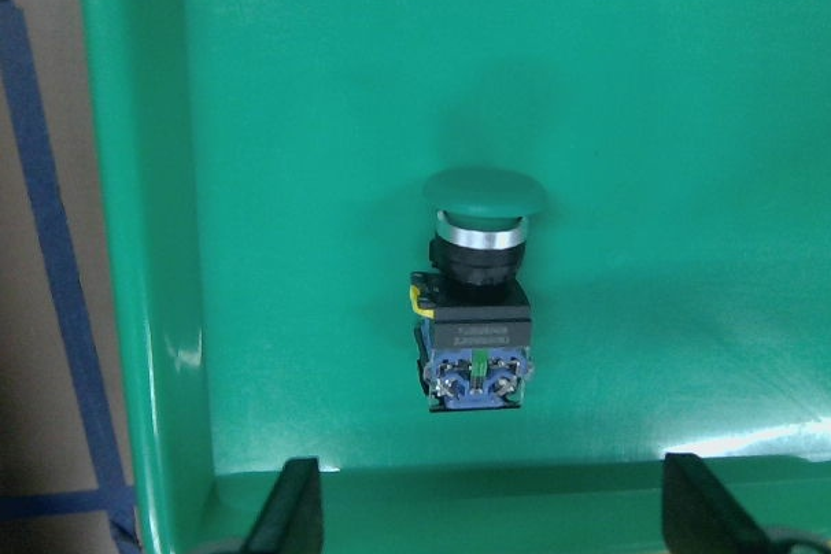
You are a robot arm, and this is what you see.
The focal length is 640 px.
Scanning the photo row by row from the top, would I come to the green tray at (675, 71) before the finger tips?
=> Yes.
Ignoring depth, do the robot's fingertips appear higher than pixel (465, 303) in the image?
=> No.
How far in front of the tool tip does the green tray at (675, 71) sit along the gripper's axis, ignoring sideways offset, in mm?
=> Still 67 mm.
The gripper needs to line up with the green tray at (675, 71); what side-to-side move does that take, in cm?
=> Just about 6.7 cm right.
